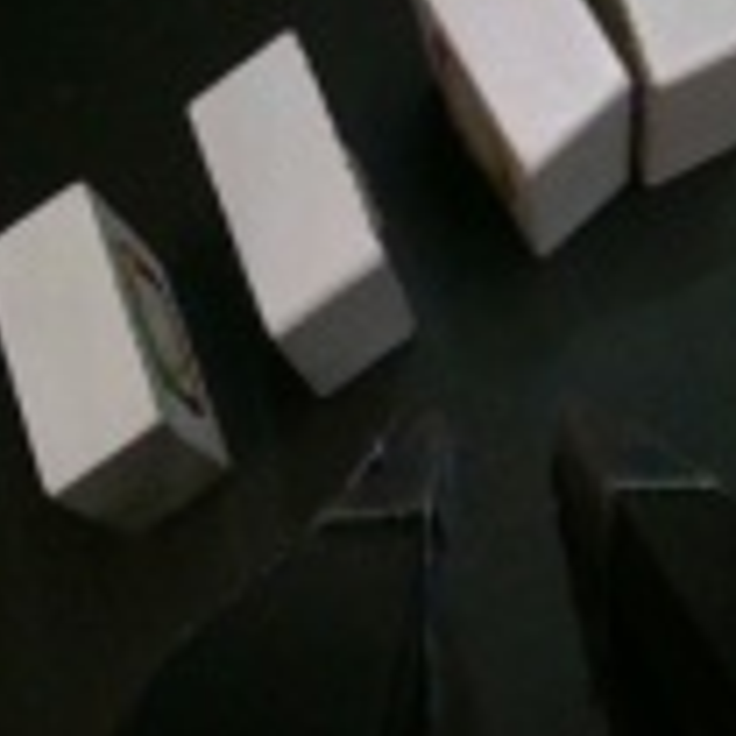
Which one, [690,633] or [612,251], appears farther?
[612,251]

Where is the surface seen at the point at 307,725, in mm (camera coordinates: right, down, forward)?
(-4, 20, 82)

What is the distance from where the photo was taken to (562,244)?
0.862ft

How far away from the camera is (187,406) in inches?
9.96

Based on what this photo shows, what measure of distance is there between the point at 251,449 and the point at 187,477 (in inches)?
0.79

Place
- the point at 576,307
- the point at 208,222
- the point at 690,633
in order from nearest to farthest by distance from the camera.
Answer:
the point at 690,633 < the point at 576,307 < the point at 208,222

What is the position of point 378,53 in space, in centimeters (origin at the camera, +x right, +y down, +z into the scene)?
(0.3, -6.0, 28.5)

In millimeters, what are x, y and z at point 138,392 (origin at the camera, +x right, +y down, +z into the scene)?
(-46, 4, 228)

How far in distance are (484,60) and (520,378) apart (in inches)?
2.46

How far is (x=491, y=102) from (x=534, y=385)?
0.193ft

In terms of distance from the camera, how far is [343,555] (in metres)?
0.105

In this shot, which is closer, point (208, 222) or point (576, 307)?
point (576, 307)

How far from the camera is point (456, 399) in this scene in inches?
10.38

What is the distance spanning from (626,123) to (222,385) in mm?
110

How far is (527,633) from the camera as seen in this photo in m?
0.251

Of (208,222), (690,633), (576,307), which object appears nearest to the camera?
(690,633)

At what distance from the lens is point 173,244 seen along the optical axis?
28.9 cm

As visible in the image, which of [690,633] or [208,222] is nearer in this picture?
[690,633]

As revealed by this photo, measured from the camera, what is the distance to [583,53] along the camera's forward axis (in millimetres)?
219

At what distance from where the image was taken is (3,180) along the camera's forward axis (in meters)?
0.305

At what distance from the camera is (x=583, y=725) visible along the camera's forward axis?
9.66 inches

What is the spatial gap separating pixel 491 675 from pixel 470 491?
0.105 feet

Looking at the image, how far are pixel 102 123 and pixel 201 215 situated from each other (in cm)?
3.6
